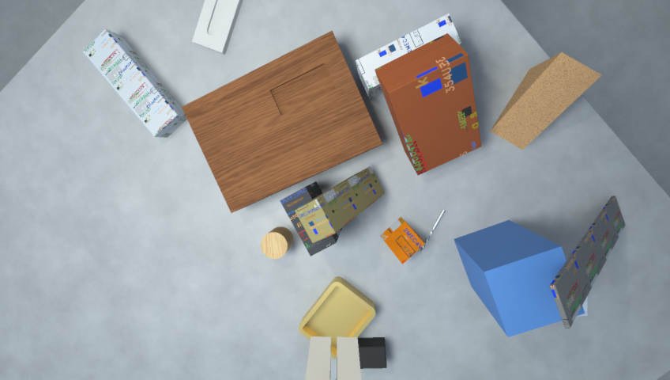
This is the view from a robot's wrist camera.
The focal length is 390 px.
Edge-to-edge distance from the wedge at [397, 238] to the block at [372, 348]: 12.0 cm
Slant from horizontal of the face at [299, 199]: 0°
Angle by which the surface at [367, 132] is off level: 0°
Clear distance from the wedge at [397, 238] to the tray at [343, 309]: 7.6 cm
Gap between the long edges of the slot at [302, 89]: 3.4 cm
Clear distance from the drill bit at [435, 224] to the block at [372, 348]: 13.4 cm
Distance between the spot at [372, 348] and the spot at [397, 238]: 15.6 cm
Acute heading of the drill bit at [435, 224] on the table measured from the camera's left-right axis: 63°
